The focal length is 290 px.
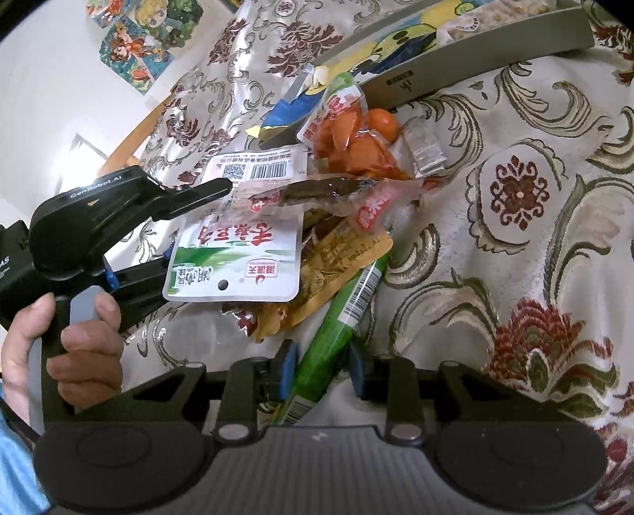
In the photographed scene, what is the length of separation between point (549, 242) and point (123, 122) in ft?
5.45

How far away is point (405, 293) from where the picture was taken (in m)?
0.14

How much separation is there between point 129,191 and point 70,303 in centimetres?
8.1

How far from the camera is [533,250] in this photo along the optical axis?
9.9 cm

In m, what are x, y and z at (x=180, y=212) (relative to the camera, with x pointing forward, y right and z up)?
(0.177, -0.093, 0.041)

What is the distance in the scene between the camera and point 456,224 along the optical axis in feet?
0.47

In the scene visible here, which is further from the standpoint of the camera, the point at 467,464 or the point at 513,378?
the point at 513,378

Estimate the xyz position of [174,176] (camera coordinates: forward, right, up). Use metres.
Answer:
(0.467, -0.268, 0.180)

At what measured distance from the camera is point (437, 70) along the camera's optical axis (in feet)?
0.58

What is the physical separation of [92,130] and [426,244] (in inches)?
69.81

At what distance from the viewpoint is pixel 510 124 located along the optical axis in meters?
0.14

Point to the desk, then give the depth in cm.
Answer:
[515, 131], 14.1 cm

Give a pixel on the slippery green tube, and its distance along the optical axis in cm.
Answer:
(341,324), 12.6 cm

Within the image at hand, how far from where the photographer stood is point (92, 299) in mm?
137

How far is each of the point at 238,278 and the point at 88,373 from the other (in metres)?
0.10

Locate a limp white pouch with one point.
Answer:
(237, 254)

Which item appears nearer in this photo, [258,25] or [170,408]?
[170,408]

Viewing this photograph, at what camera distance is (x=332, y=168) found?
211mm

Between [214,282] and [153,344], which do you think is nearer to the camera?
[214,282]

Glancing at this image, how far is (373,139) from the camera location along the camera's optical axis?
0.617ft
